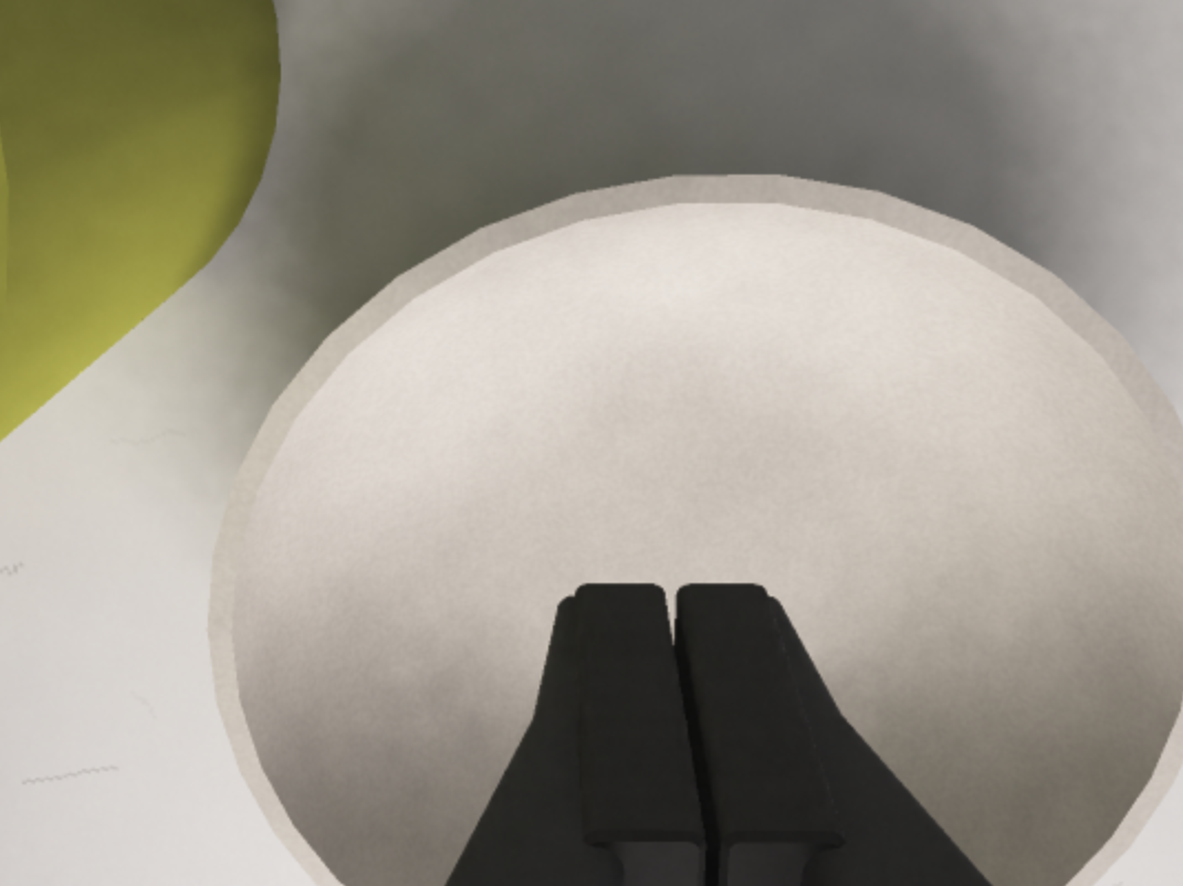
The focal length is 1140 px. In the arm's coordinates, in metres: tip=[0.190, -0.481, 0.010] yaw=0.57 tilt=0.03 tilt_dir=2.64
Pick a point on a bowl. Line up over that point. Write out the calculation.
Bowl: pixel (721, 445)
Spot straight below the gripper: (634, 440)
Offset right in the picture ≈ 0.012 m
Offset up in the picture ≈ -0.001 m
Picture right, in the arm's axes = (cos(yaw), sin(yaw)) = (cos(0.57), sin(0.57)) = (0.842, 0.540)
Picture up, in the arm's axes = (-sin(yaw), cos(yaw)) = (-0.540, 0.842)
Move = offset right × picture right + offset up × picture up = 0.012 × (0.842, 0.540) + (-0.001) × (-0.540, 0.842) = (0.011, 0.006) m
New position = tip + move = (0.190, -0.481) + (0.011, 0.006) = (0.201, -0.475) m
Length of the move = √(0.011² + 0.006²) = 0.013 m
Lined up before moving (within 0.02 m)? 0.013 < 0.02, so yes
